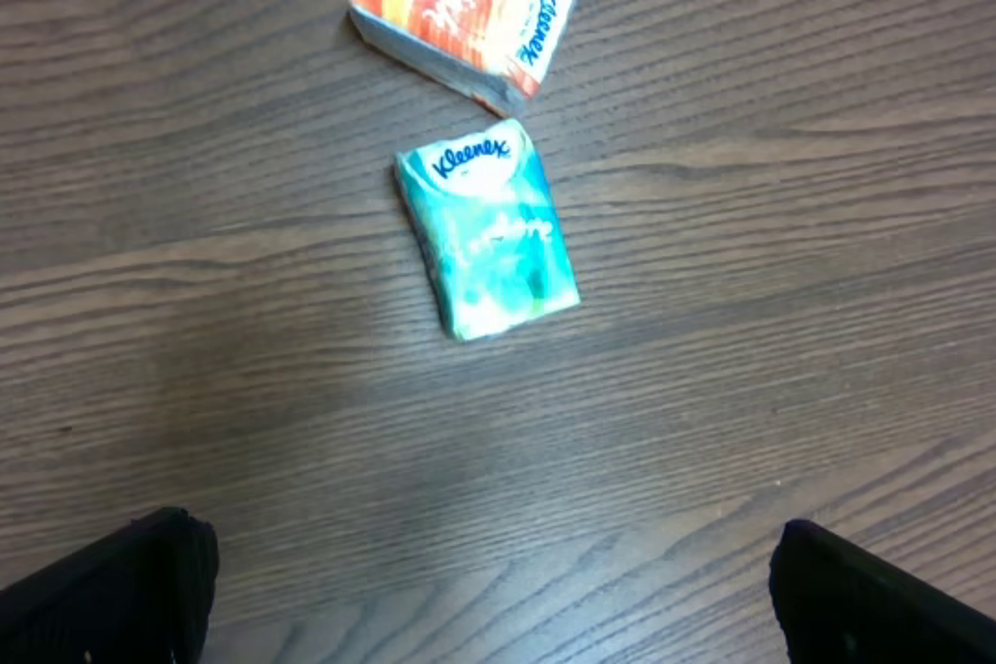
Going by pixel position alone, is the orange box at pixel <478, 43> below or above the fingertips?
above
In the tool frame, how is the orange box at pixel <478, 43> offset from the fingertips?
0.003 m to the left, 0.072 m up, 0.169 m forward
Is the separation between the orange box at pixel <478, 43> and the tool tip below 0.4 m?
yes
